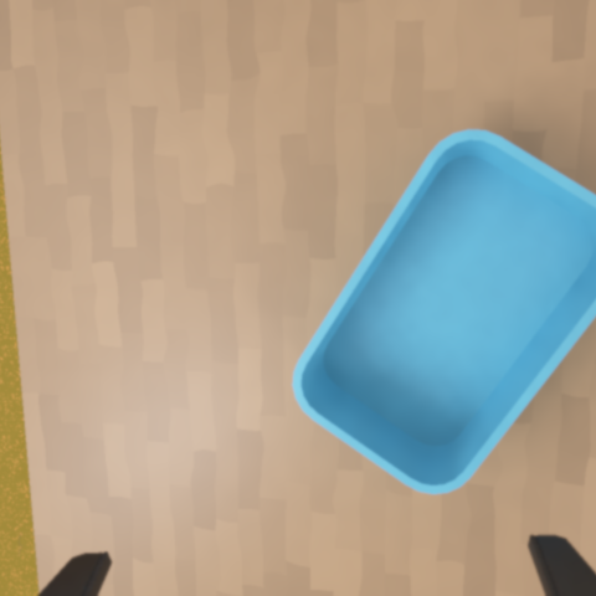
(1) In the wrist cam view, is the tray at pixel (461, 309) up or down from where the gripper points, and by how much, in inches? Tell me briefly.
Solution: Approximately 0.4 inches up.
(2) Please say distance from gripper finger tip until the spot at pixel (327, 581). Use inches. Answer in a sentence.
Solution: It's 4.7 inches.
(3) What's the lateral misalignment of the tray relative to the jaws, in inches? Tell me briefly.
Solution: From here, 1.9 inches to the right.
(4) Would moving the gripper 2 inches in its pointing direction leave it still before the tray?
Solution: yep
